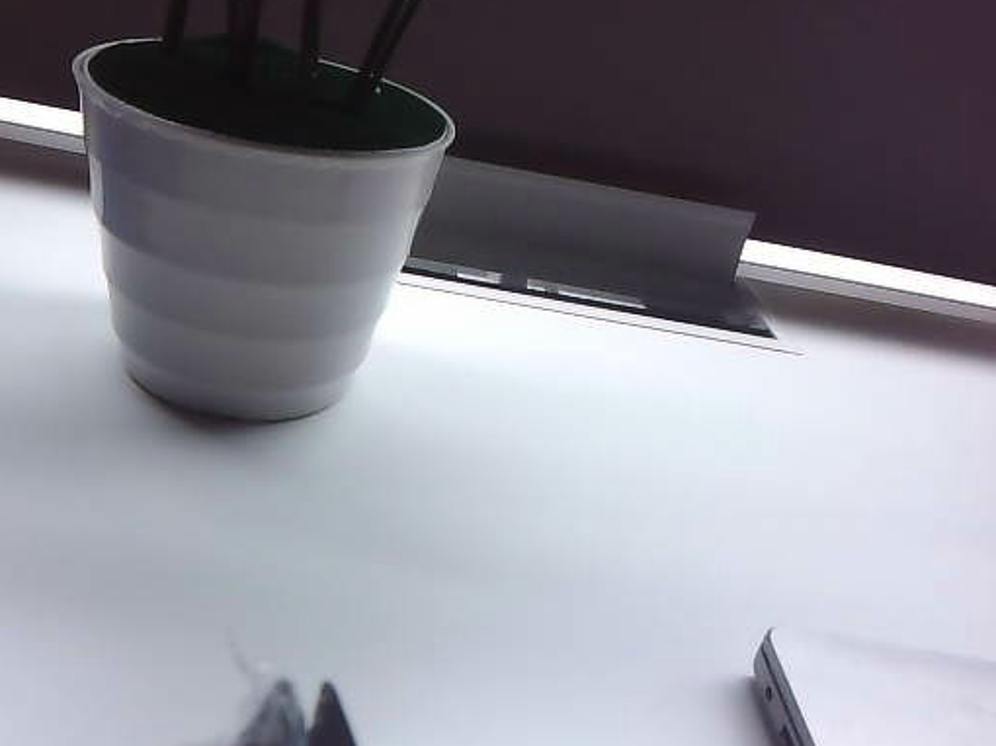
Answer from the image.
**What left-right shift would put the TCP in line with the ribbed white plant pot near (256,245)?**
left: 4.3 cm

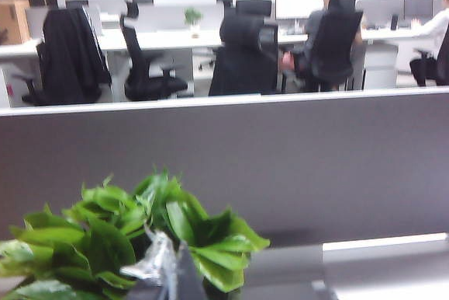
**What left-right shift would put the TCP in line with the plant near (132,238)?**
left: 6.8 cm

